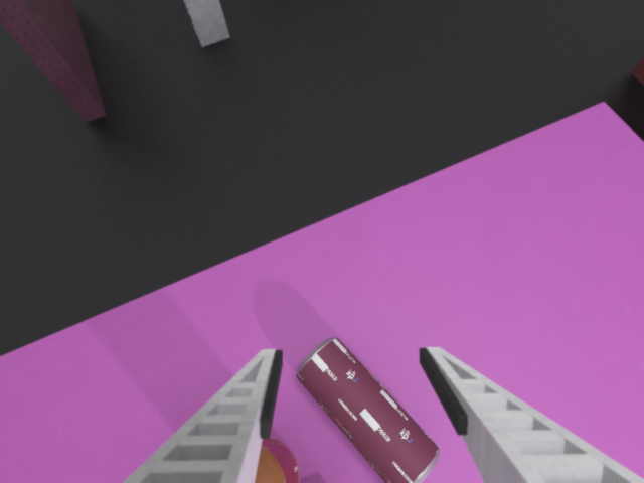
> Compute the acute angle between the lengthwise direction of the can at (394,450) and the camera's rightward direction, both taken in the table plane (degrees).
Around 48°.
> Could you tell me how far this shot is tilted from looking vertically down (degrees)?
Around 24°.
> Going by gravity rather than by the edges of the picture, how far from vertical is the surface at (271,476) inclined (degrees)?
Around 32°.
